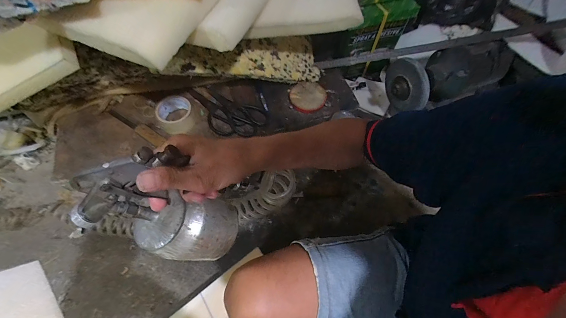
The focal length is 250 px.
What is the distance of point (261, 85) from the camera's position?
72.8 centimetres

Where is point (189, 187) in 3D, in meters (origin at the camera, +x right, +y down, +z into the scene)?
(-0.093, 0.029, 0.249)

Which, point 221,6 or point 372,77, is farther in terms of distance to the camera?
point 372,77

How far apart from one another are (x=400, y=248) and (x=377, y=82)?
2.207 ft

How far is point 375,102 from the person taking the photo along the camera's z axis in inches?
35.90

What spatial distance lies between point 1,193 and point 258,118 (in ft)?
2.707

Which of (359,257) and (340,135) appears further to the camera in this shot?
(359,257)

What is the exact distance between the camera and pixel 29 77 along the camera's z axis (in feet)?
1.439

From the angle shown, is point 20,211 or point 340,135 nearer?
point 340,135

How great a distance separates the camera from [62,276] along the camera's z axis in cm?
66.0

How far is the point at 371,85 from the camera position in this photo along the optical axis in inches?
36.77

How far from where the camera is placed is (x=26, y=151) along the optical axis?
2.611 ft

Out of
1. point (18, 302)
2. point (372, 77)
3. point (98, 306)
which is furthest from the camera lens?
point (372, 77)

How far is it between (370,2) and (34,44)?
2.882ft

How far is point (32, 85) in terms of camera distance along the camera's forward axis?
453 millimetres

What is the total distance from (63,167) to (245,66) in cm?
50.0

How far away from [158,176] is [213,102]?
51.6 centimetres

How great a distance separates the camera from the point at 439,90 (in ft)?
2.526

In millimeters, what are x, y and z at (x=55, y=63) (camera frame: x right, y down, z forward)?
(-399, -168, 436)

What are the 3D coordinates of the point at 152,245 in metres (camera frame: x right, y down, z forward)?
(-0.160, 0.107, 0.307)

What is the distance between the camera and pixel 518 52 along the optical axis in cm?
74.9

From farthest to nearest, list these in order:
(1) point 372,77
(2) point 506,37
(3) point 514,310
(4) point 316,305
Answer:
(1) point 372,77 > (2) point 506,37 > (4) point 316,305 > (3) point 514,310

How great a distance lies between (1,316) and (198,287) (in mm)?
499
